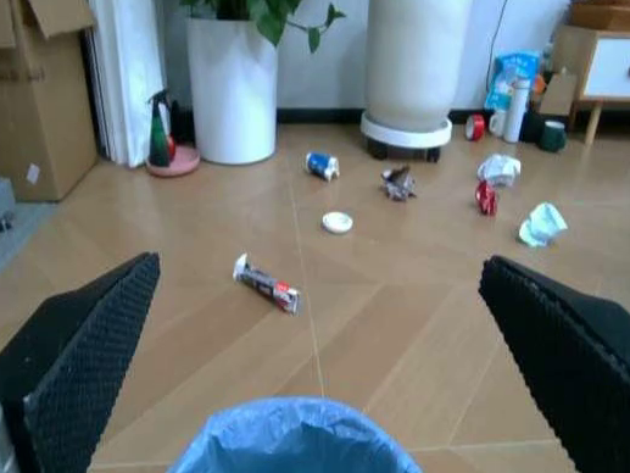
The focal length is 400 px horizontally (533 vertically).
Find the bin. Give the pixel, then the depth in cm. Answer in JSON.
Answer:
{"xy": [299, 466], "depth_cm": 39.5}

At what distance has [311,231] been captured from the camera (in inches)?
48.18

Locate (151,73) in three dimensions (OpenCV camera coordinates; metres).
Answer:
(-0.639, -0.477, 1.502)

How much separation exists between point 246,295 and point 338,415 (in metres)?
0.610

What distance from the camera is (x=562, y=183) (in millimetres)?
1635

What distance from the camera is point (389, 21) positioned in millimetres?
1569

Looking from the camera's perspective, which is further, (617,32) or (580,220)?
(617,32)

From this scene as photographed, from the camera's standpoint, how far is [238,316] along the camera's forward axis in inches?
35.40

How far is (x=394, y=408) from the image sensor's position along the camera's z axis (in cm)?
73.0

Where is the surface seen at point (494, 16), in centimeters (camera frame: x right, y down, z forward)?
(90.6, -83.6, 208.0)

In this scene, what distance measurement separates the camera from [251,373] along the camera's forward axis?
2.521 feet

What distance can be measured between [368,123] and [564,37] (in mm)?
1107

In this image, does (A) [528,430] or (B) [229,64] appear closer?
(A) [528,430]

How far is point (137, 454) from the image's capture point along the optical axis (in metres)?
0.615

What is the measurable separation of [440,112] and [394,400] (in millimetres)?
1165

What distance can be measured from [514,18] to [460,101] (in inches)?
15.11

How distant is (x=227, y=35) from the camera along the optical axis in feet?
4.730

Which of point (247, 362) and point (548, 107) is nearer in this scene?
point (247, 362)
